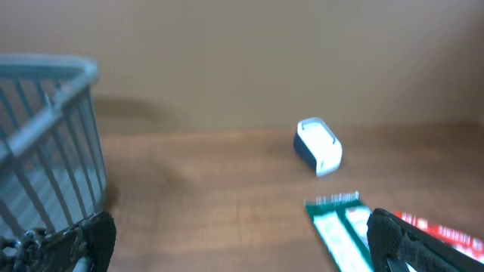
(1) How big is the gap between the gripper tips and the grey plastic lattice basket located at column 53, row 173?
Solution: 0.345 m
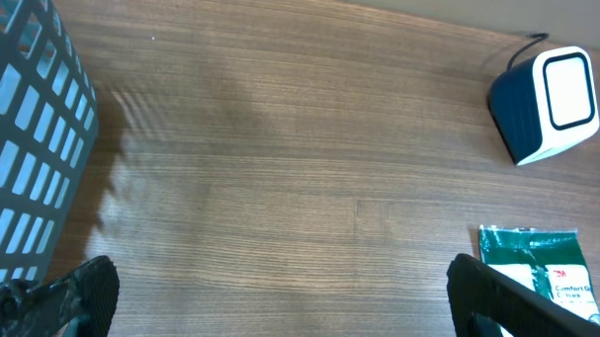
(2) How big is the gap between the gripper tips and the white cube barcode scanner located at column 542, row 103?
Solution: 0.404 m
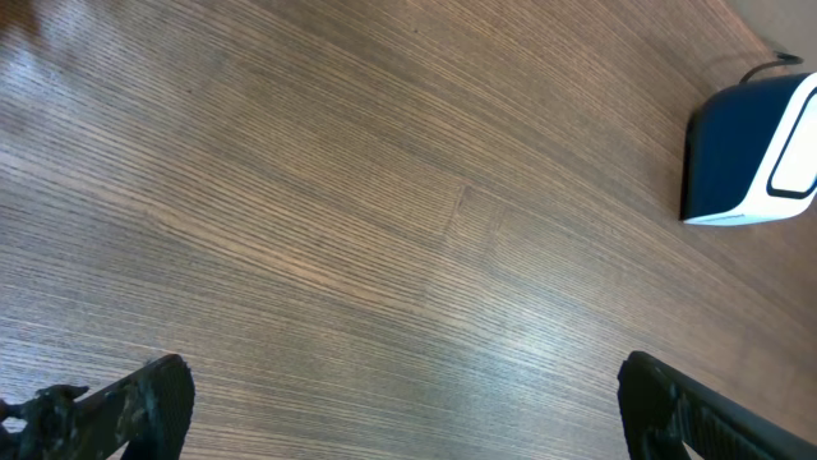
(3) How big is the gap between the gripper tips and the white cube barcode scanner located at column 749, row 161?
Solution: 0.353 m
